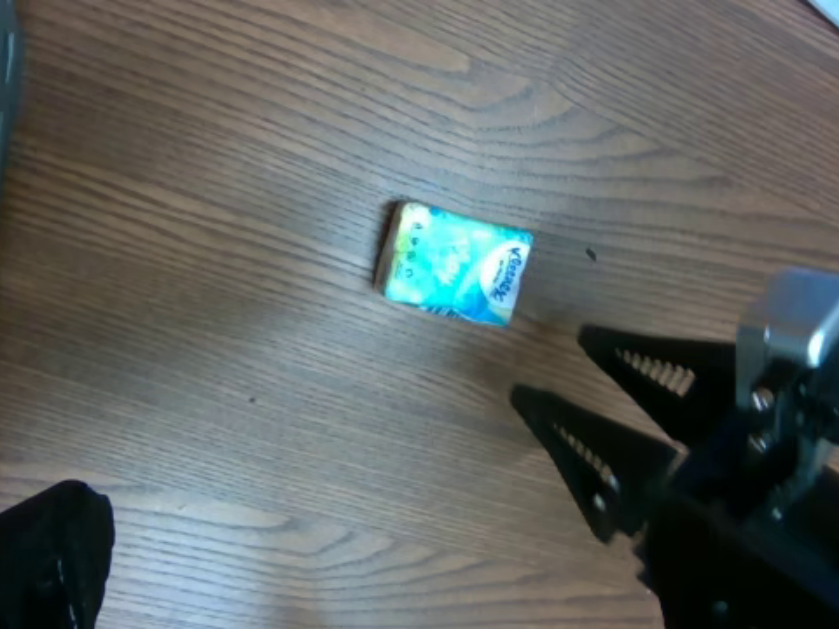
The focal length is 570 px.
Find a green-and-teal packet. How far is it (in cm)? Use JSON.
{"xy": [451, 259], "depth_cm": 29.8}
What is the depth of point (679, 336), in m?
0.367
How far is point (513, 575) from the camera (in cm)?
37.9
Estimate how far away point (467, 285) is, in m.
0.302
